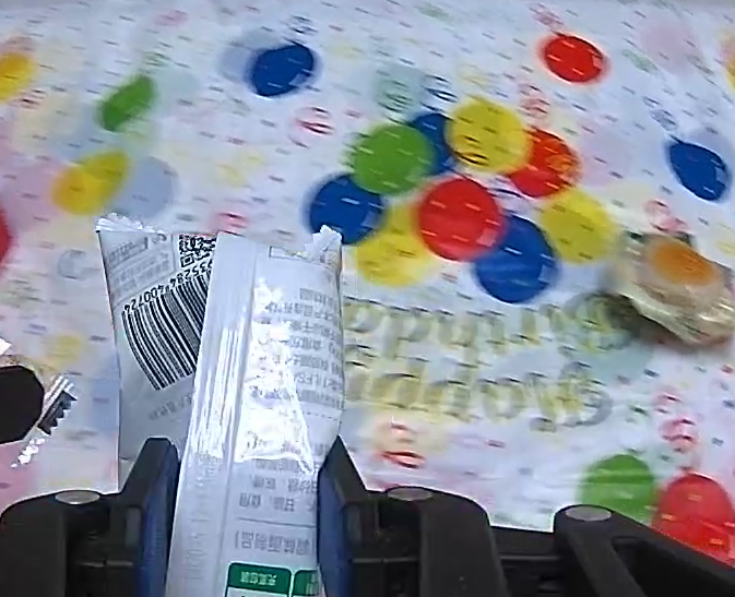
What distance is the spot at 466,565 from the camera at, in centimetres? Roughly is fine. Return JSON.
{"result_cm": 8}
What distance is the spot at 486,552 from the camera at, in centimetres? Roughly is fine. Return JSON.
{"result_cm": 9}
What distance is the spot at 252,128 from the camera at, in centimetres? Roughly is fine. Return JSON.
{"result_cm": 45}
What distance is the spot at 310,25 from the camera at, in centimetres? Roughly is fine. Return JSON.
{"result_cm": 51}
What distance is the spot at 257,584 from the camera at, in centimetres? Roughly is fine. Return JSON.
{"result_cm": 12}
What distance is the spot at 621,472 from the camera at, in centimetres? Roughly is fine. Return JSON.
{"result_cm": 32}
